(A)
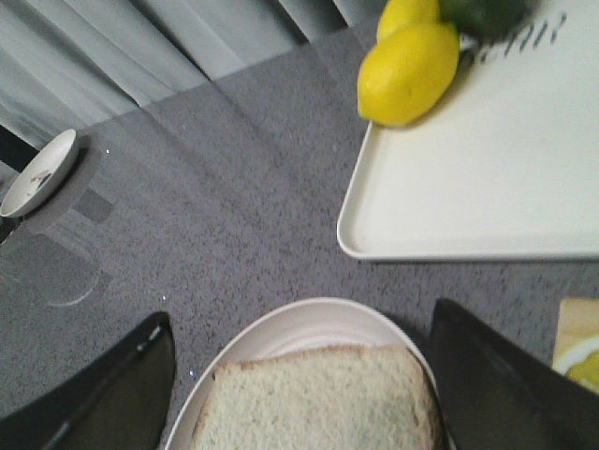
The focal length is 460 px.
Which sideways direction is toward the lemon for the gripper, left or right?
Right.

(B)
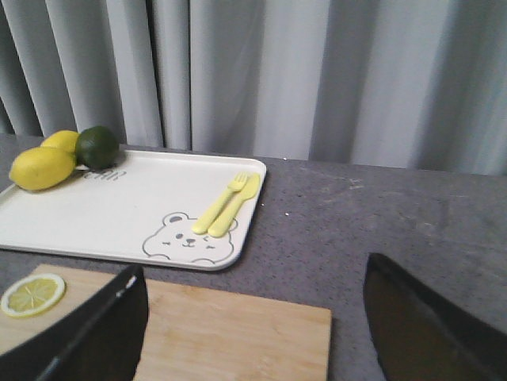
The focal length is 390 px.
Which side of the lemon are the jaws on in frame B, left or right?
Right.

